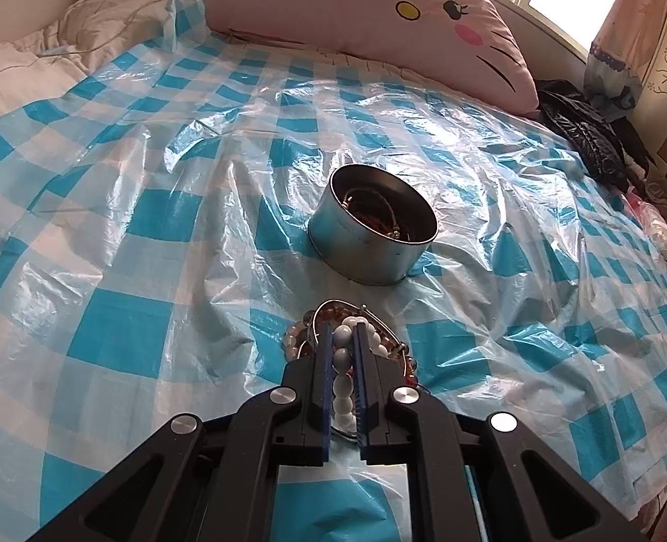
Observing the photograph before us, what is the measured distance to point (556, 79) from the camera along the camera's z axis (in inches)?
36.82

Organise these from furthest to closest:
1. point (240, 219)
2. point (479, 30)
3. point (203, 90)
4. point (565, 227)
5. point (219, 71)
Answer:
1. point (479, 30)
2. point (219, 71)
3. point (203, 90)
4. point (565, 227)
5. point (240, 219)

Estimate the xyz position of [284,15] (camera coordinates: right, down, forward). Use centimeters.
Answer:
(-13.2, -66.1, 63.2)

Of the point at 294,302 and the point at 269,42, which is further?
the point at 269,42

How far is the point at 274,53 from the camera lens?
2.177ft

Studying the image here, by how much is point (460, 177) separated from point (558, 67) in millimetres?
1192

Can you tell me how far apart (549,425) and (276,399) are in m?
0.21

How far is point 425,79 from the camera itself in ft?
2.48

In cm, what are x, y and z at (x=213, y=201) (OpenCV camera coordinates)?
(-10.1, -5.7, 25.0)

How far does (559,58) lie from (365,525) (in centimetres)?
158.7

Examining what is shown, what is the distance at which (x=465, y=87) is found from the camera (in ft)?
2.55

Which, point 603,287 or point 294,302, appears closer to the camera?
point 294,302

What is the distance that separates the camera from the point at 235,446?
0.203 ft

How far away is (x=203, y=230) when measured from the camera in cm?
23.0

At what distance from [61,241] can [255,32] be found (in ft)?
2.62

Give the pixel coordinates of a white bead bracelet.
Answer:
(343,381)

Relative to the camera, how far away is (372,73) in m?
0.70

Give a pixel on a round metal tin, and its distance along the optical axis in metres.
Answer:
[370,236], 0.220 metres

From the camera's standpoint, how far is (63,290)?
0.14 m
